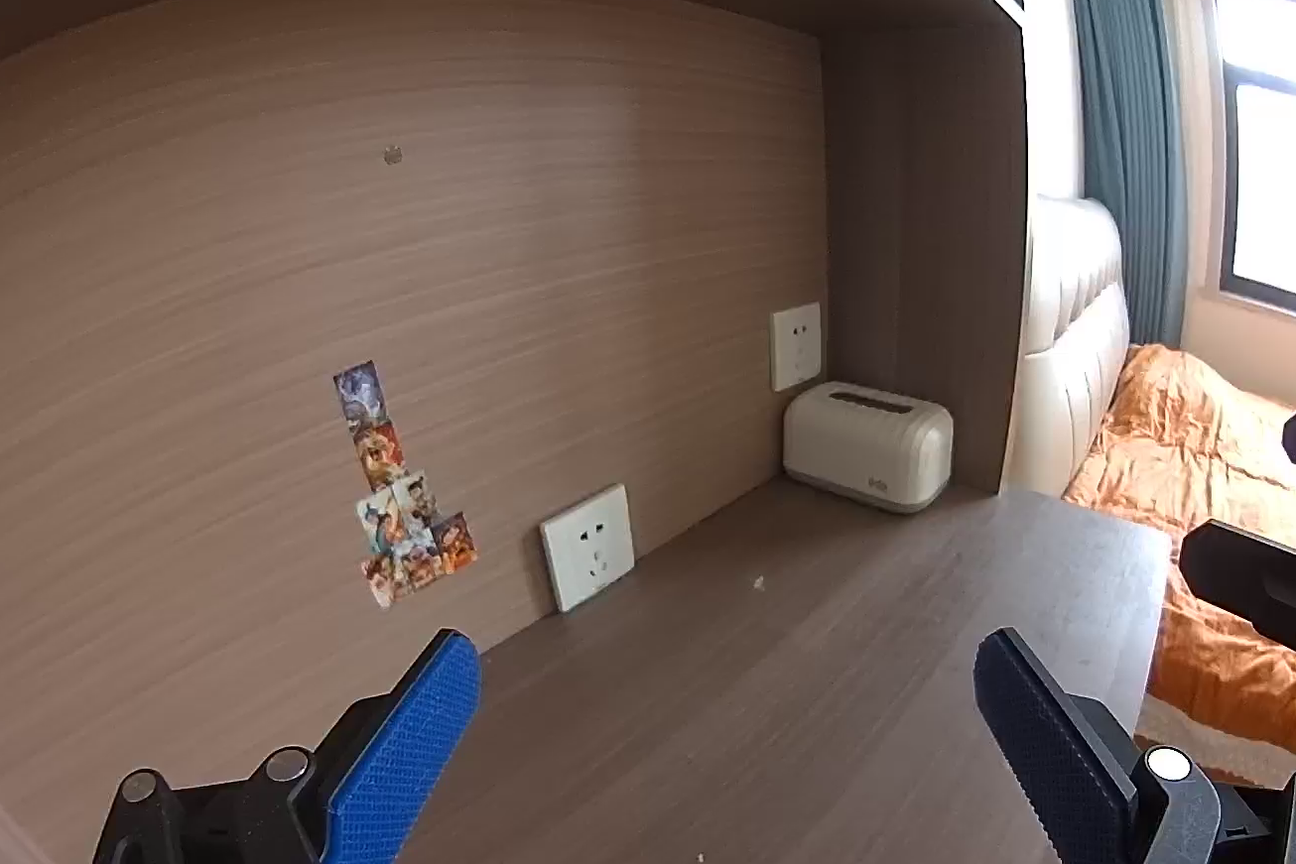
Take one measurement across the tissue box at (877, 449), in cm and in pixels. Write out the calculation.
True span ≈ 18.1 cm
Endpoints: (783, 427), (950, 466)
Apparent span = √((950 − 783)² + (466 − 427)²) = 171 px
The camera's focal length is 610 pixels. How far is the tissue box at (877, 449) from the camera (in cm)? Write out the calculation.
Depth = focal length × true span / apparent span = 610 × 18.1 / 171 = 64.6 cm
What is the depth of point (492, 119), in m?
0.329
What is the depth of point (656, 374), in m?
0.508
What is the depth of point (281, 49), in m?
0.208
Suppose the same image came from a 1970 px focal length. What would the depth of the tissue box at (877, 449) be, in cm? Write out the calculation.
Depth = focal length × true span / apparent span = 1970 × 18.1 / 171 = 208.5 cm
